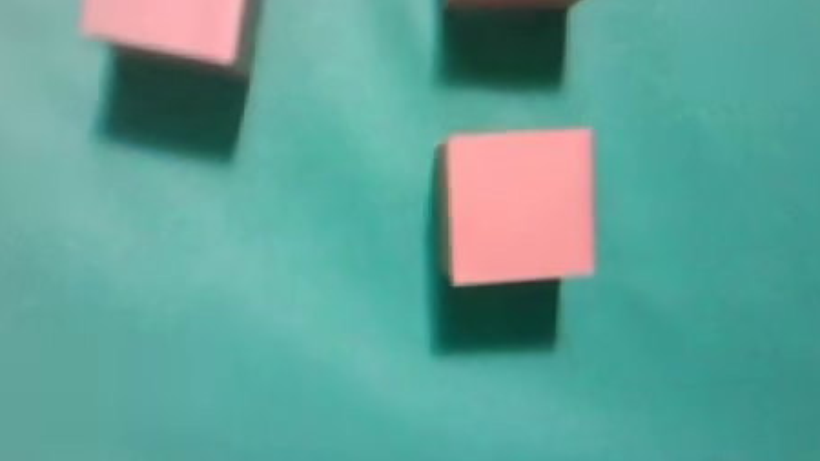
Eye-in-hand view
will need to grip the pink cube at x=514, y=190, how wide is it
Answer: 32 mm
